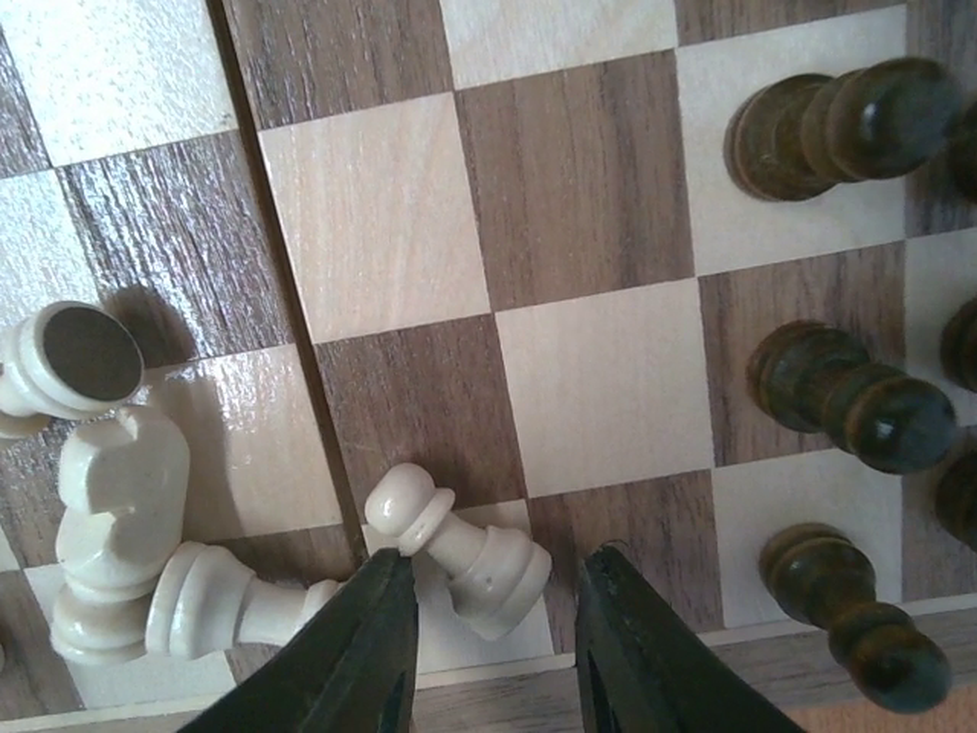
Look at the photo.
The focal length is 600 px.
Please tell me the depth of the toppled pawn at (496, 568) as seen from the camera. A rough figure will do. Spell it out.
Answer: Nine centimetres
